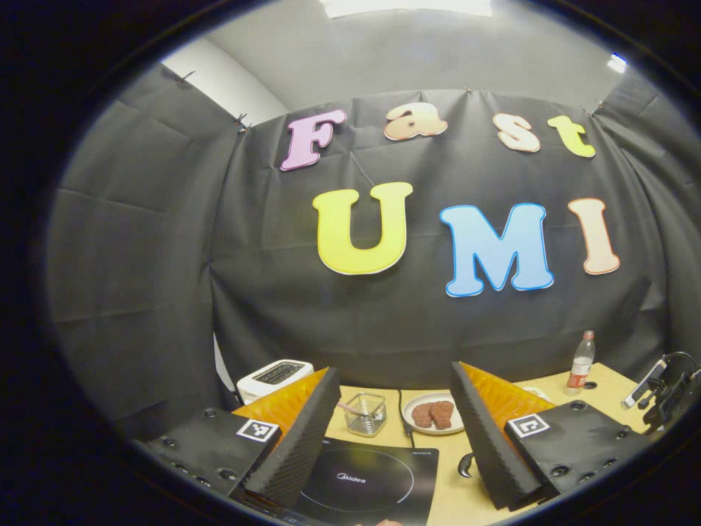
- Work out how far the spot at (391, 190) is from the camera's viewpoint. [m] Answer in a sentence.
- From where the picture was taken, the spot at (391, 190) is about 0.77 meters away.
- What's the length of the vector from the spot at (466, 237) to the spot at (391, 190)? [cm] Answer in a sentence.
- The straight-line distance between the spot at (466, 237) and the spot at (391, 190) is 32 centimeters.
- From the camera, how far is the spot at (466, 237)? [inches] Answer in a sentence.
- The z-distance from the camera to the spot at (466, 237) is 26 inches.
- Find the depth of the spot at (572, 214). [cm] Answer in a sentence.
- In this image, the depth of the spot at (572, 214) is roughly 53 centimeters.
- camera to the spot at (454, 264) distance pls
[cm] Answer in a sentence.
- The estimated depth of the spot at (454, 264) from the camera is 67 centimeters.
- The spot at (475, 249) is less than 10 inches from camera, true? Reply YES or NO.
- NO
